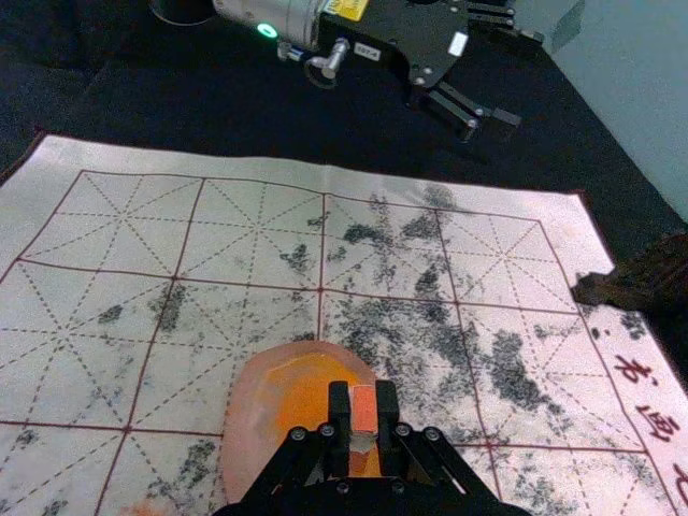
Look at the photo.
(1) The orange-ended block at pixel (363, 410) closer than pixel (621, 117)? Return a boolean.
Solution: true
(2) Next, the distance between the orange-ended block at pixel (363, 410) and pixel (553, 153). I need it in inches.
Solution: 16.5 inches
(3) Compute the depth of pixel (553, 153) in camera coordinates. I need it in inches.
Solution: 18.2 inches
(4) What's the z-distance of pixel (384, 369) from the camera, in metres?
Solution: 0.264 metres
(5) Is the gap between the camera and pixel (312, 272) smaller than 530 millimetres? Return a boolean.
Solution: true
